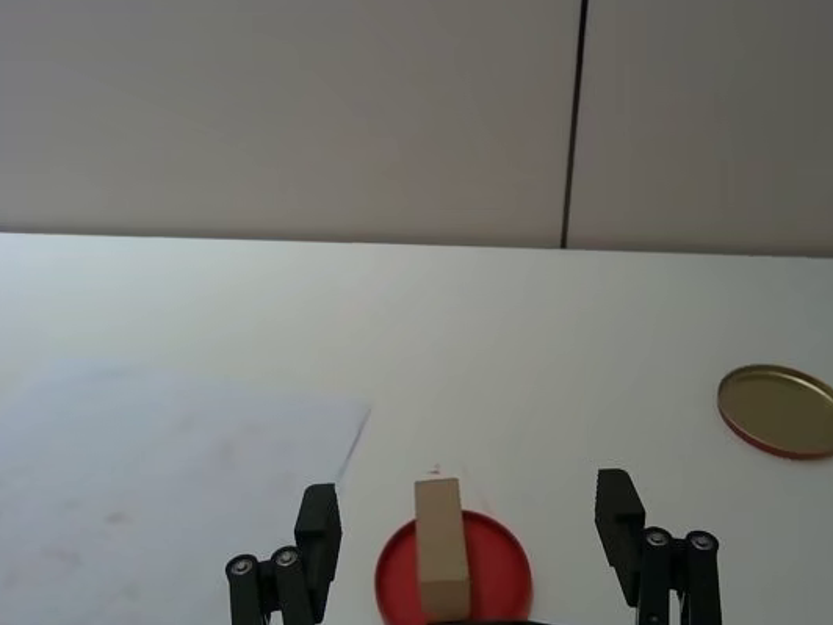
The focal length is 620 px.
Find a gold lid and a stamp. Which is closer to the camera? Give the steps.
Gold lid: at (785, 409), depth: about 32.6 cm
Stamp: at (440, 549), depth: about 22.9 cm
Depths: 22.9 < 32.6
Closer to the camera: stamp
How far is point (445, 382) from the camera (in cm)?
35.5
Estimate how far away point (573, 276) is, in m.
0.431
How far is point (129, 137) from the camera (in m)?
0.448
